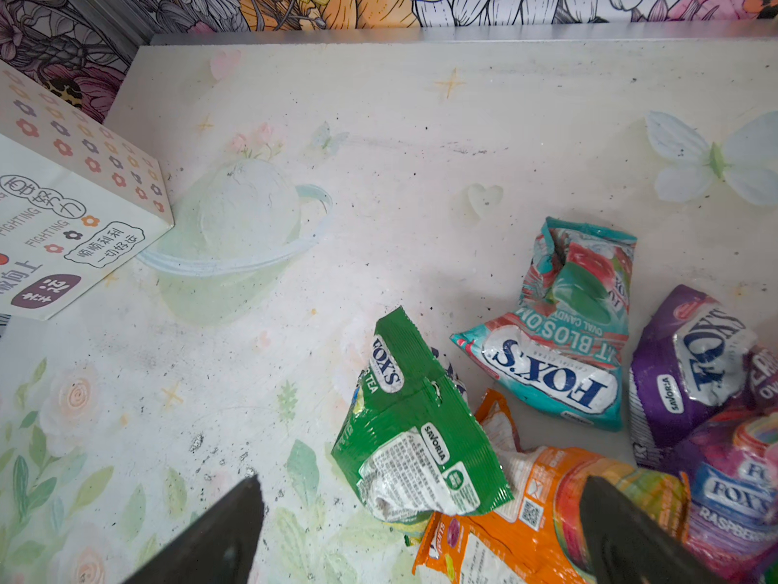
**am I lined up on the green packet @ [413, 453] to within 0.025 metres
(yes/no)**
No.

**find the forward offset of the purple packet @ [695, 345] from the fingertips along the approach axis**
0.100 metres.

**wrist cam says up or down from the gripper axis for the orange packet @ [520, 544]?**
Down.

**The green packet @ [413, 453] — depth?**
0.181 metres.

**If the gripper were to line up with the teal packet @ [549, 347], would it shift left or right?**
Right.

**L/R offset to the orange packet @ [520, 544] from the tips?**
Right by 0.057 metres.

**How far does the hand have to reach forward to get level with the orange packet @ [520, 544]?**
0.046 metres.

